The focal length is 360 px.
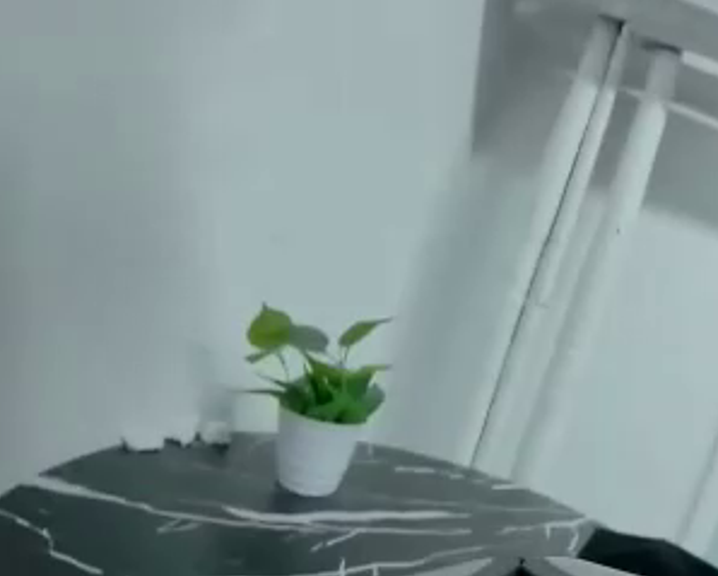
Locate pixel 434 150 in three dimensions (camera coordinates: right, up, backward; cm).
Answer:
(17.5, 35.7, -94.3)

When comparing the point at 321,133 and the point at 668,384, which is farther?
the point at 668,384

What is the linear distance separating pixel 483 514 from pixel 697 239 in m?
1.009

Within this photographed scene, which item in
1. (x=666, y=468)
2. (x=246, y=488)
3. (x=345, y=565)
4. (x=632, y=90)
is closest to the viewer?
(x=345, y=565)

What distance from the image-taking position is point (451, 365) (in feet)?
3.318

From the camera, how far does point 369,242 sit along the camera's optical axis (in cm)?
81.5

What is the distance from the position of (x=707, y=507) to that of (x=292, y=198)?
4.268 feet

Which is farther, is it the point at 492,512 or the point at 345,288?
the point at 345,288

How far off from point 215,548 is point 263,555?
4.3cm

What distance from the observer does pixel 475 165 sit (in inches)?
44.37

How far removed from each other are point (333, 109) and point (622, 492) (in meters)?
1.148

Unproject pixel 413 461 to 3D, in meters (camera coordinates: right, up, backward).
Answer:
(0.080, -0.300, -0.593)

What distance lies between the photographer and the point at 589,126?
0.816 metres

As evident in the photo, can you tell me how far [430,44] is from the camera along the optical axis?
75.9 cm

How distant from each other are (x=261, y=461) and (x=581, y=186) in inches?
34.75

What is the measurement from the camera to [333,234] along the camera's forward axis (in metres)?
0.707

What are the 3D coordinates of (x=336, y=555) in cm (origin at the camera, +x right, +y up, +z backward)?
(-4.0, -24.6, -30.1)

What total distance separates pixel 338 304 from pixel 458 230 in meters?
0.508

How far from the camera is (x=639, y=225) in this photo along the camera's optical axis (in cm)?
85.8

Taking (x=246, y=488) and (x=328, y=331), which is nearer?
(x=246, y=488)

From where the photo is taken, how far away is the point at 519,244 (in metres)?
0.825

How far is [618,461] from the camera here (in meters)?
0.749

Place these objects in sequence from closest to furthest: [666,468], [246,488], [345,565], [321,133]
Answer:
[345,565] → [246,488] → [321,133] → [666,468]
